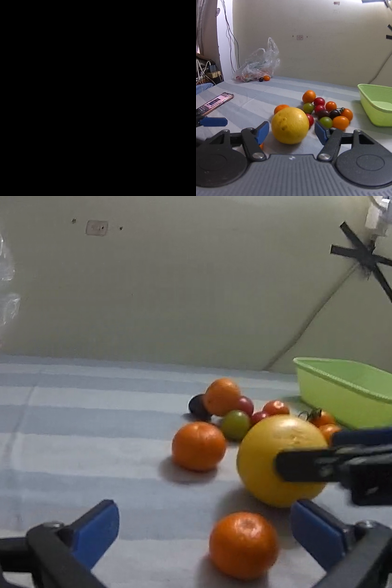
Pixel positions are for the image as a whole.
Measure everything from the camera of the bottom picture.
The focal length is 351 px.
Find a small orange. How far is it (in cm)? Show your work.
Position in the image: (242, 545)
Endpoints: (208, 546), (279, 546)
Size in the image = 279 − 208 = 71 px
Actual size ≈ 3.7 cm
Distance from the camera = focal length × actual size / size in the image = 351 × 3.7 / 71 = 18.3 cm
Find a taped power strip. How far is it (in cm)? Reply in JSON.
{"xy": [385, 205], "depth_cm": 47.4}
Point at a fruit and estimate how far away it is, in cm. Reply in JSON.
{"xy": [268, 457], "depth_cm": 21.4}
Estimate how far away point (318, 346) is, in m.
0.643
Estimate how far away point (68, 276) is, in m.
0.484
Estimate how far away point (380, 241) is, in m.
0.572
